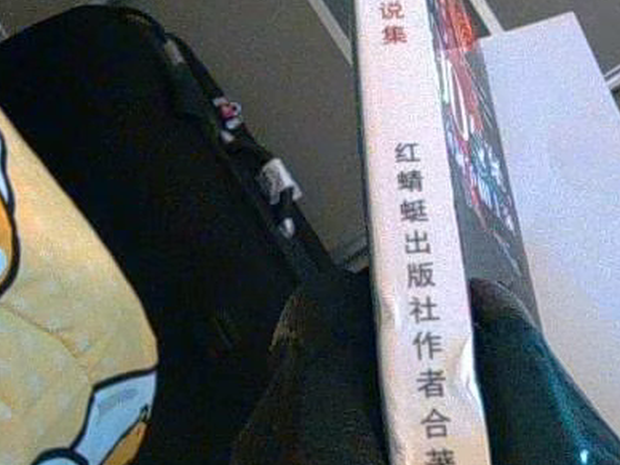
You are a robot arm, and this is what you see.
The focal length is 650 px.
Identify the one closer to the camera: the spot at pixel 2,240 or the spot at pixel 235,104. Tell me briefly. the spot at pixel 2,240
What depth does the camera see the spot at pixel 321,393 at (centimetres)? Tell me briefly. About 6.5 cm.
The spot at pixel 48,411 — depth (centimetres)? Tell me briefly. Its depth is about 39.8 cm.
Please tell me the depth of the spot at pixel 88,48 as seen from the camera. Measure in centimetres. Tell me briefly. Somewhere near 88.1 cm.
Give the depth of the spot at pixel 400,451 relative to the camera. Measure in centimetres. Tell me briefly. Roughly 6.0 cm from the viewpoint.
Is the spot at pixel 19,205 less than 100 cm away from where the picture was taken? Yes or no? Yes
